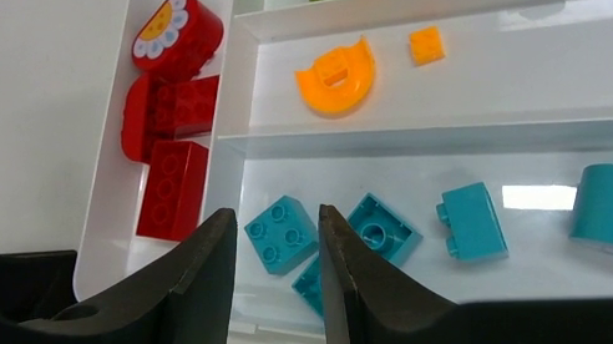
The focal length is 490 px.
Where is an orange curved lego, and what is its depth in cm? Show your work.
Pixel: (339, 79)
Opposite edges: (303, 98), (374, 62)
Apparent span = sqrt((374 - 303)^2 + (98 - 62)^2) = 80 px
True span: about 4.7 cm
Distance from the camera = focal length * true span / apparent span = 490 * 4.7 / 80 = 28.8 cm
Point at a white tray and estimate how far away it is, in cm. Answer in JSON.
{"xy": [561, 76], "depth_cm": 24.4}
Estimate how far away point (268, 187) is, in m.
0.30
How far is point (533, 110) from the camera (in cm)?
24.6
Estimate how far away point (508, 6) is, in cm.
26.4
